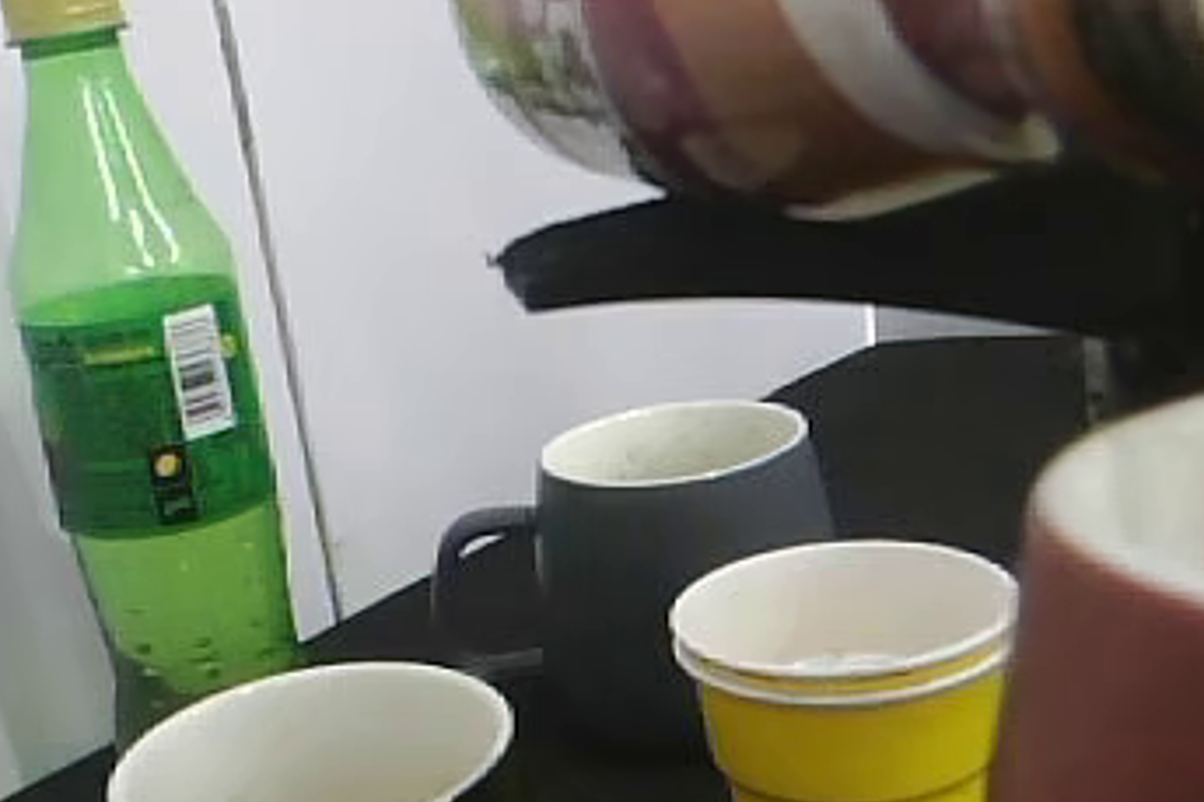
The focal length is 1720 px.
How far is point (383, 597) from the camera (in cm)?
65.6
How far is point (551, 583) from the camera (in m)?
0.501
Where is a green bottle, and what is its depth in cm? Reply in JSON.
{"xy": [131, 365], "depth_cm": 44.4}
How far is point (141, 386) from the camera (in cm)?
44.6
